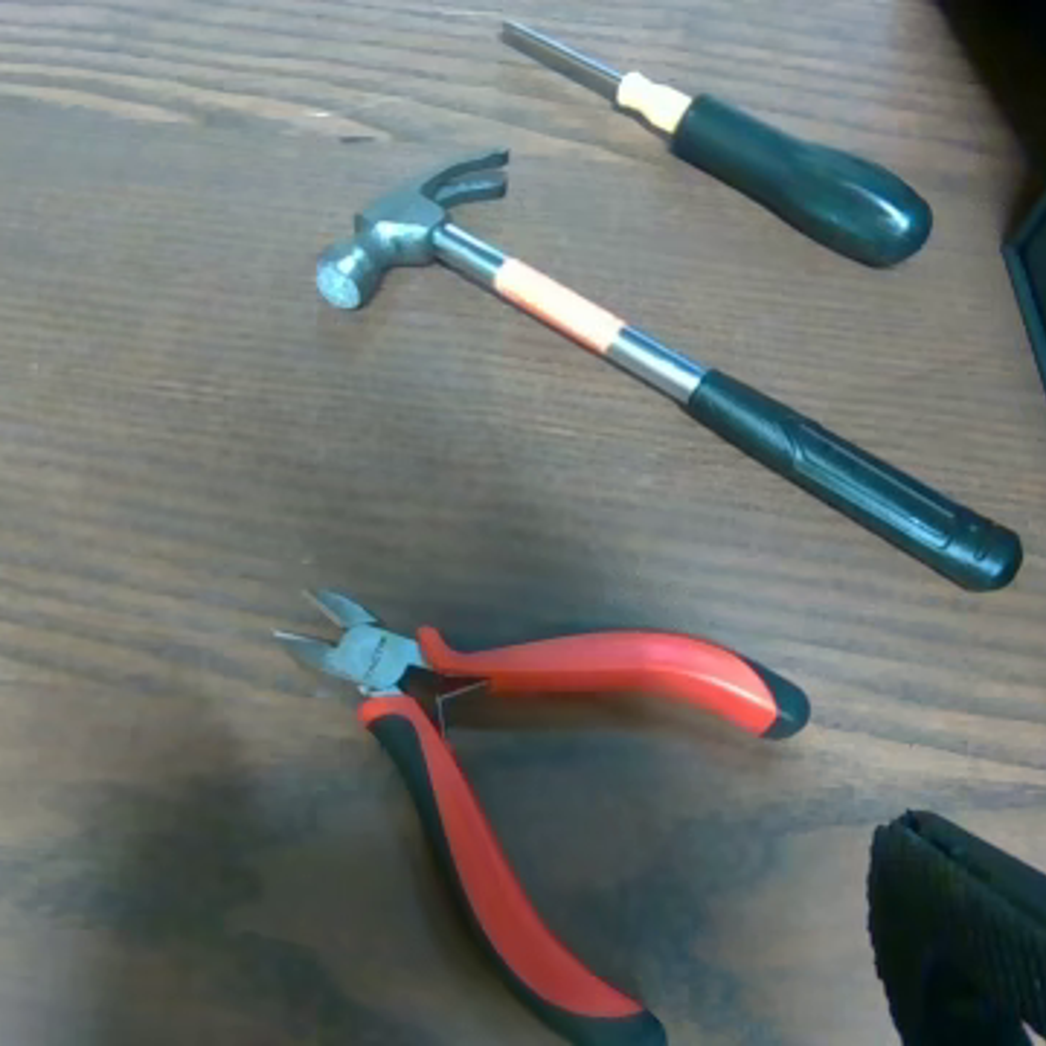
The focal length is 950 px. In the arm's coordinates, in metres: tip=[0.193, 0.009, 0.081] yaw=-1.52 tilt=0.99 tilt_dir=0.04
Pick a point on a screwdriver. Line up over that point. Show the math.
Screwdriver: pixel (846, 201)
Spot straight below the gripper: (399, 960)
Error right in the image ≈ 0.118 m
Error up in the image ≈ 0.189 m
Image right, in the arm's axes = (cos(yaw), sin(yaw)) = (cos(-1.52), sin(-1.52)) = (0.051, -0.999)
Image up, in the arm's axes = (-sin(yaw), cos(yaw)) = (0.999, 0.051)
Move = error right · image right + error up · image up = 0.118 · (0.051, -0.999) + 0.189 · (0.999, 0.051) = (0.195, -0.108) m
New position = tip + move = (0.193, 0.009) + (0.195, -0.108) = (0.388, -0.099) m
Distance to move = √(0.195² + (-0.108)²) = 0.223 m
Lined up before moving (within 0.02 m)? 0.223 ≥ 0.02, so no
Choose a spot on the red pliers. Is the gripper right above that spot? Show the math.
Red pliers: pixel (599, 663)
Spot straight below the gripper: (399, 960)
Error right in the image ≈ 0.040 m
Error up in the image ≈ 0.055 m
Image right, in the arm's axes = (cos(yaw), sin(yaw)) = (cos(-1.52), sin(-1.52)) = (0.051, -0.999)
Image up, in the arm's axes = (-sin(yaw), cos(yaw)) = (0.999, 0.051)
Move = error right · image right + error up · image up = 0.040 · (0.051, -0.999) + 0.055 · (0.999, 0.051) = (0.057, -0.037) m
New position = tip + move = (0.193, 0.009) + (0.057, -0.037) = (0.250, -0.028) m
Distance to move = √(0.057² + (-0.037)²) = 0.068 m
Lined up (within 0.02 m)? 0.068 ≥ 0.02, so no
